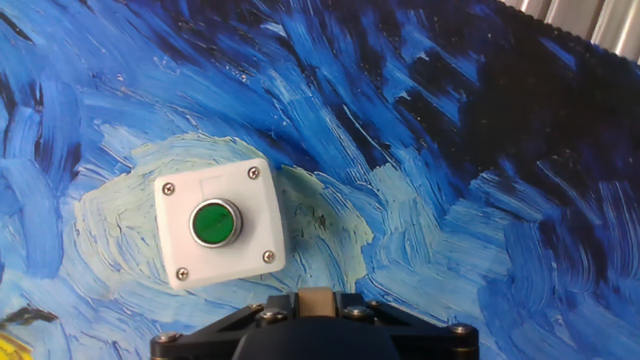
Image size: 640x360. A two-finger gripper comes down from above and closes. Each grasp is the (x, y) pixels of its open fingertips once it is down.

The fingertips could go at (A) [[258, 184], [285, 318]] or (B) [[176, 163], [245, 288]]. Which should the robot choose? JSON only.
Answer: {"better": "B", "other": "finger_hits_object"}

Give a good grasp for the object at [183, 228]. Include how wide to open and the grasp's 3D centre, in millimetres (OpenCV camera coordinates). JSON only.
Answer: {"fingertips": [[154, 236], [297, 208]], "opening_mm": 90, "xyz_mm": [-60, 29, 281]}

